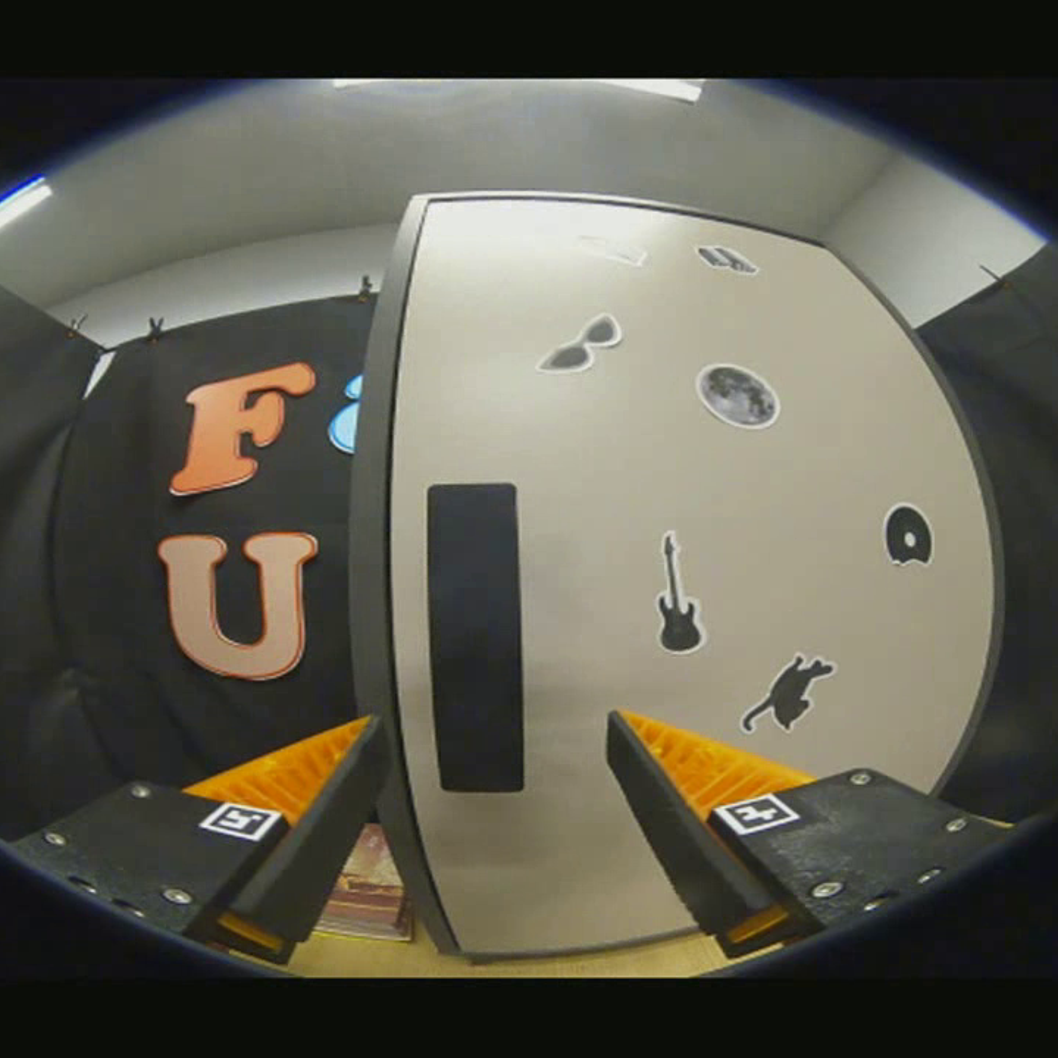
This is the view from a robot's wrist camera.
Q1. Grasp planning: width of the handle at (473, 634) (millimetres)?
A1. 33

Q2. How far would I have to move to get from the door at (723, 587) to the handle at (473, 634) in a straight line (millimetres)?
A2. 110

Q3. Checking: how far is the door at (723, 587) from my camera right now (millimetres)?
A3. 184

